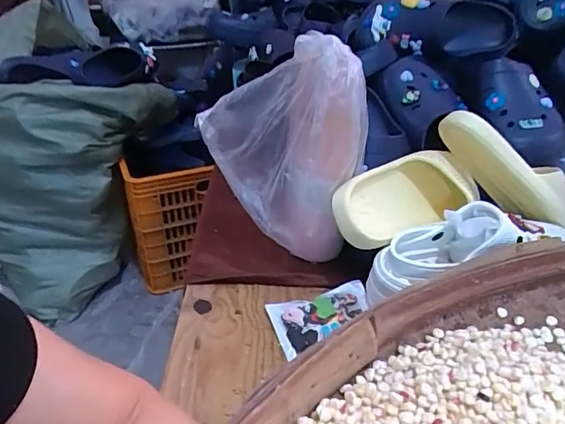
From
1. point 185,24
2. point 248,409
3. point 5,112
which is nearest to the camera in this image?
point 248,409

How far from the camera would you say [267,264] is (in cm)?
56.7

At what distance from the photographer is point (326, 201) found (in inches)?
20.21

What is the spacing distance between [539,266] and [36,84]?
1075 mm

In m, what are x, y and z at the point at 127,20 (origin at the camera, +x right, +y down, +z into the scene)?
(-0.601, -0.745, 1.801)

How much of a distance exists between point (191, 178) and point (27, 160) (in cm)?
38.1

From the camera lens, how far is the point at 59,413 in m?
0.216

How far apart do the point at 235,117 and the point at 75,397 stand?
35.3 centimetres

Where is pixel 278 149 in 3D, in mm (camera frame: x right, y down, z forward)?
(-5, -68, 510)

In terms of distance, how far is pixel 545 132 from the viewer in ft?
2.103

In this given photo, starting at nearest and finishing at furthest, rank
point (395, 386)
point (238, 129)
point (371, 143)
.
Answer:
point (395, 386)
point (238, 129)
point (371, 143)

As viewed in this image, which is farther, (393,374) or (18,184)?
(18,184)

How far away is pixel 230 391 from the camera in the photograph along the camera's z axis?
0.435 metres

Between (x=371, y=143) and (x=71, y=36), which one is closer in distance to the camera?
(x=371, y=143)

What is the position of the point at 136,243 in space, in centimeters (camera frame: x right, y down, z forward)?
(-40.8, 8.7, 129.3)

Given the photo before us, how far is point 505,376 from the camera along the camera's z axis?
1.253ft

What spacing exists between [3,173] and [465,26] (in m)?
1.081

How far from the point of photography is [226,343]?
475mm

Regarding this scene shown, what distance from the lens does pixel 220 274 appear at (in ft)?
1.821

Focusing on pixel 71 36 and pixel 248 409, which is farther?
pixel 71 36

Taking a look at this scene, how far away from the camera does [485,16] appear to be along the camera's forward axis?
31.10 inches

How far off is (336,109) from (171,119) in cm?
99.0

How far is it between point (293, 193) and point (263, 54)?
2.217 ft
